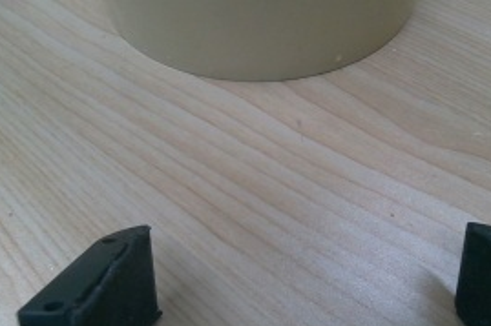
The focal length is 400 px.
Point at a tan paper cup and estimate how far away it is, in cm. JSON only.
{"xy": [240, 40], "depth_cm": 12.9}
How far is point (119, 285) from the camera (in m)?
0.07
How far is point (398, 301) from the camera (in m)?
0.10
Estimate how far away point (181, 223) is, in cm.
11.4
